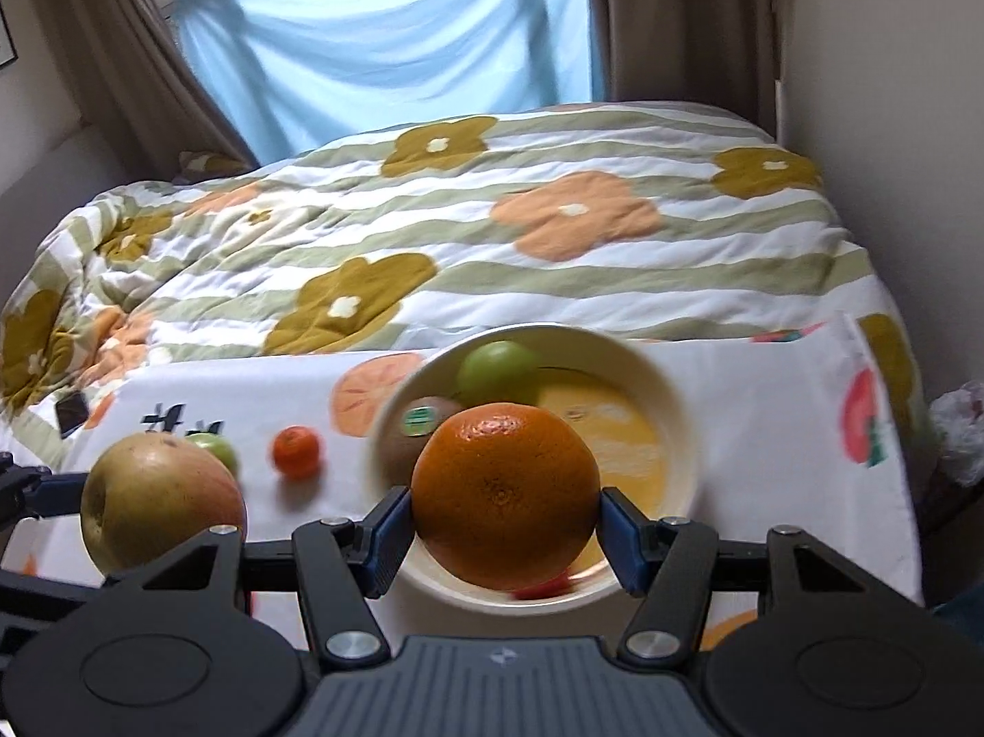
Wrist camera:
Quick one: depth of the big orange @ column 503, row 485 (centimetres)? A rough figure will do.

12 cm

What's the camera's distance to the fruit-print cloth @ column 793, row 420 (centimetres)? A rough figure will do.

30 cm

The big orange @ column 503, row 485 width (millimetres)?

48 mm

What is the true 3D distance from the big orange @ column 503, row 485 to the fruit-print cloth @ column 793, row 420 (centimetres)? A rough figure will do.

26 cm

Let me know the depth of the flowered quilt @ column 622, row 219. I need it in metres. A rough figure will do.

0.80 m

